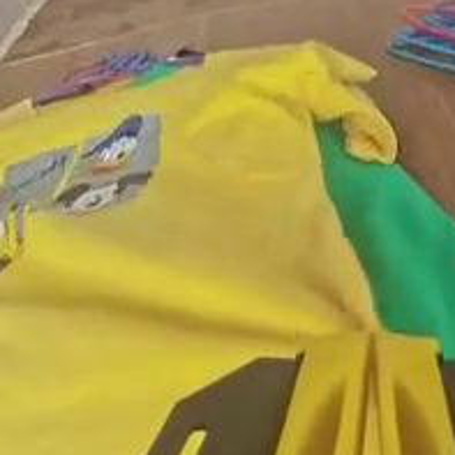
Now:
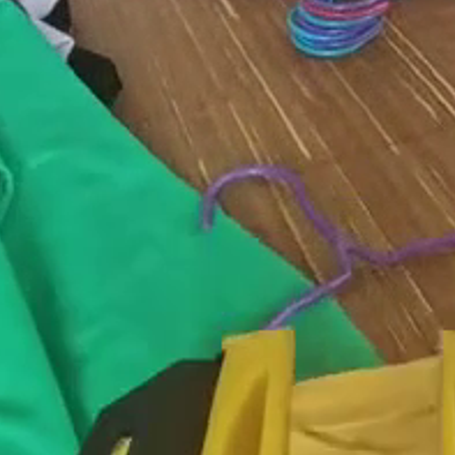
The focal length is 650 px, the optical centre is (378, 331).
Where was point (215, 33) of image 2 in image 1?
out of view
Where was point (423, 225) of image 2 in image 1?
out of view
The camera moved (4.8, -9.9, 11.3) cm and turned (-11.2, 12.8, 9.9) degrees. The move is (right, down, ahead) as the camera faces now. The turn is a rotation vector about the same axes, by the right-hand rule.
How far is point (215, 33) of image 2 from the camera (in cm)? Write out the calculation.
Same point in image 1: out of view, so can't triangulate
Estimated depth ≈ 54.1 cm
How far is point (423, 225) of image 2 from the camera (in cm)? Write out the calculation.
Same point in image 1: out of view, so can't triangulate
Estimated depth ≈ 41.4 cm
